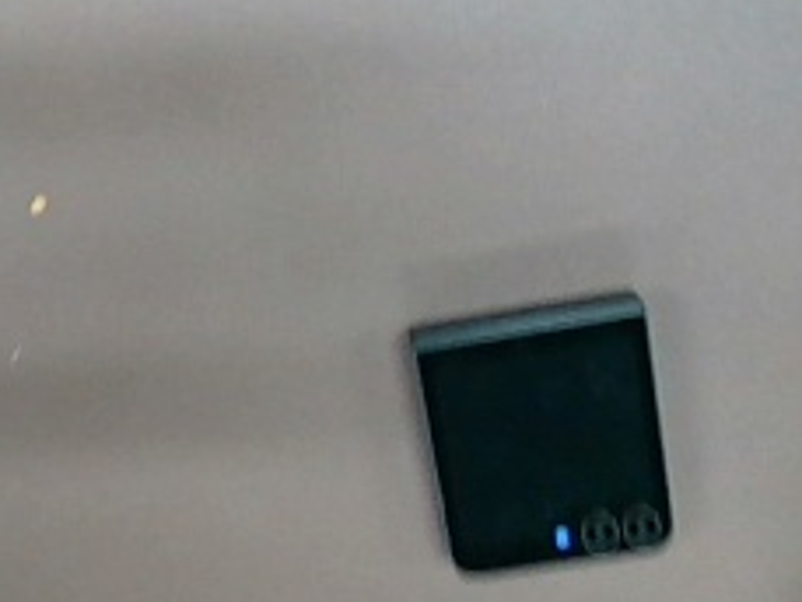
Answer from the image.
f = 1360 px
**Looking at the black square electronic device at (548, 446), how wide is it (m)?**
0.070

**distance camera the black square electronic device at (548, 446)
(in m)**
0.425

